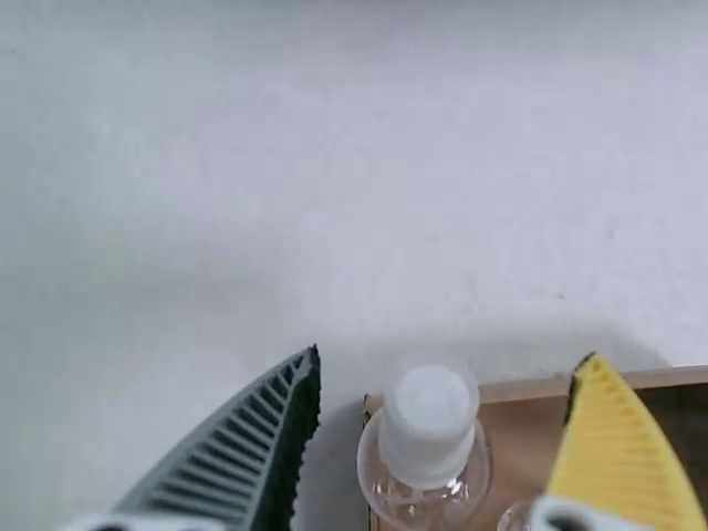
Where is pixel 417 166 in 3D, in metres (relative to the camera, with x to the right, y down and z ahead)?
(0.032, -0.044, 0.227)

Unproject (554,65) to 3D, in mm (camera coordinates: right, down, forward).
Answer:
(95, -91, 231)

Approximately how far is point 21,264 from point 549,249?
23.4 centimetres

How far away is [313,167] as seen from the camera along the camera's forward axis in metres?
0.226

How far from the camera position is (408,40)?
0.756 ft

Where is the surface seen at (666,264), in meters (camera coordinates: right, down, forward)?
(0.147, 0.001, 0.231)

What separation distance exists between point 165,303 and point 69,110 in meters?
0.096

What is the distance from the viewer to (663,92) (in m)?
0.233

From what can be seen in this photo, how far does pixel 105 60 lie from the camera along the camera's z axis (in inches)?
8.85

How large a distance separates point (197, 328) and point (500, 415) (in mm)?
138

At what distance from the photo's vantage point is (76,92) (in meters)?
0.224

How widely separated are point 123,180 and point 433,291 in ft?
0.480

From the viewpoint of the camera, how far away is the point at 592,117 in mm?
231

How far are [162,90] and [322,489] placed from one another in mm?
191

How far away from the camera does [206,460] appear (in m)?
0.092

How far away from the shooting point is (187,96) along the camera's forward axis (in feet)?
0.739

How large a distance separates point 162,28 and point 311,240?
0.385 feet

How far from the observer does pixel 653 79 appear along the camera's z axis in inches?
9.16
